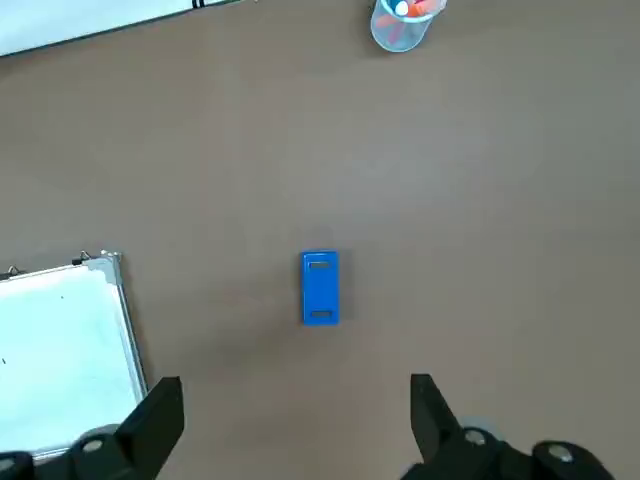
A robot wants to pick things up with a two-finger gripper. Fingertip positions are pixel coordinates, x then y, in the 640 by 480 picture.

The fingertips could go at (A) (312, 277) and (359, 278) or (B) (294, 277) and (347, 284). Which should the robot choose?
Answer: B

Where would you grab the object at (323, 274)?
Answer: [[297, 285], [344, 285]]

